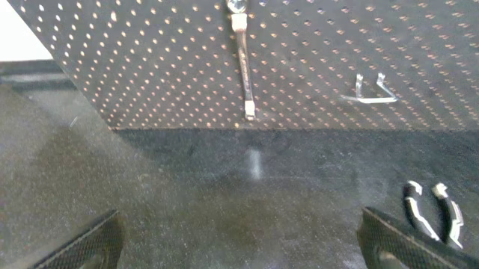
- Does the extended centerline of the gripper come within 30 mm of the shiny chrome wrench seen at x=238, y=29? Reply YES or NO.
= NO
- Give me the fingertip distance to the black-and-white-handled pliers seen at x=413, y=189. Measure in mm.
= 361
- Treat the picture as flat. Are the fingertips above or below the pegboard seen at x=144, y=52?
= below
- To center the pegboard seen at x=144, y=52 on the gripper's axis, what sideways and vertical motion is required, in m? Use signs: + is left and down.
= (+0.142, -0.027)
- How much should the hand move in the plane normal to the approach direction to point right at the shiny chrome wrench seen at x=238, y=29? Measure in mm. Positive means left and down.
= (+11, -59)
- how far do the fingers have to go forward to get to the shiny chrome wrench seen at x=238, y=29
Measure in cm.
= 22.9
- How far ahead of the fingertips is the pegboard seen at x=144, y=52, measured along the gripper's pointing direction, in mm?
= 269
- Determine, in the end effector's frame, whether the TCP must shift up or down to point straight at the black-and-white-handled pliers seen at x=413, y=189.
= down
